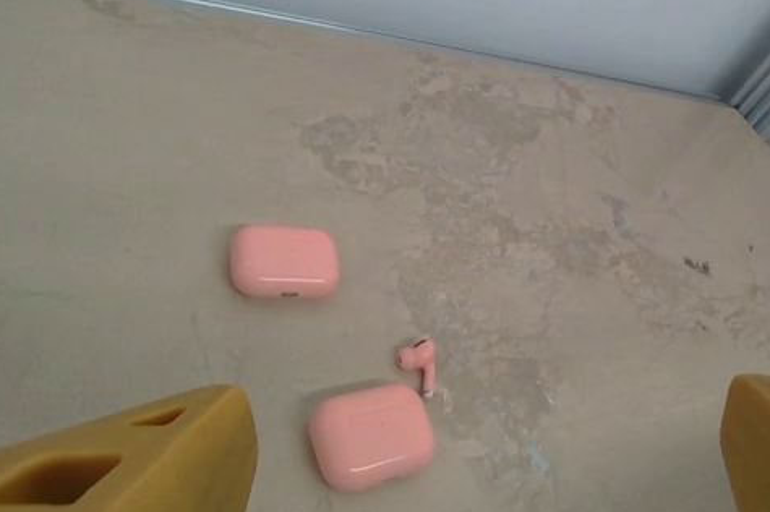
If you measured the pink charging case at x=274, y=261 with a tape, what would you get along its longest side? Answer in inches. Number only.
2.3
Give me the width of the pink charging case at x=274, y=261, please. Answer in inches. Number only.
1.6
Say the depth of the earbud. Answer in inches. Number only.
14.0
